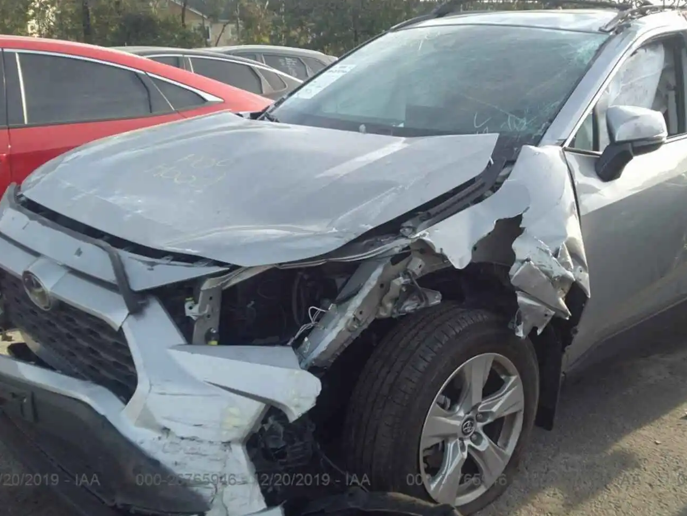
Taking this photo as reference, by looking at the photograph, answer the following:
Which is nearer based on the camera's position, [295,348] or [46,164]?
[295,348]

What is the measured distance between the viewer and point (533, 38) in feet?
11.5

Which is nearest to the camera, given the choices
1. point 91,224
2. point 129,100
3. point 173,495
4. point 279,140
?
point 173,495

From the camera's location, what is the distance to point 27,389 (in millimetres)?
2467

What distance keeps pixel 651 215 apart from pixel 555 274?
3.00ft

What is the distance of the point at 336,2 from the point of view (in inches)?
1207

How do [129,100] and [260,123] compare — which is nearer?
[260,123]

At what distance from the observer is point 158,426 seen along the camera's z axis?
2145 millimetres

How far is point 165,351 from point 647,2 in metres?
3.16

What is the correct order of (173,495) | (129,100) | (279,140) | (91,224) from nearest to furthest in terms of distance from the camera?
(173,495) < (91,224) < (279,140) < (129,100)

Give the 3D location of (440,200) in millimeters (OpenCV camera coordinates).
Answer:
(312, -182, 2537)

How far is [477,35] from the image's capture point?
146 inches

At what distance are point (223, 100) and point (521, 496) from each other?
11.3ft

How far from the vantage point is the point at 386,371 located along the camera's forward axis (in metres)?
2.42

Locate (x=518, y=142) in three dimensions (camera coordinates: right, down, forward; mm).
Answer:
(649, -427, 2930)

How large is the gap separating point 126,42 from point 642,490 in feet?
89.3

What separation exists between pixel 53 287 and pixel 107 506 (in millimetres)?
679

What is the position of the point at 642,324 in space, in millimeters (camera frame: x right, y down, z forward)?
(1321, 293, 3426)

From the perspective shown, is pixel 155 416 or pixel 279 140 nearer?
pixel 155 416

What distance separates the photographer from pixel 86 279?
2.44m

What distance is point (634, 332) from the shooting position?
339 centimetres

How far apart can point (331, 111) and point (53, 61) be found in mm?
2132

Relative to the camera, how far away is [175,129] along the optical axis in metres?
3.48
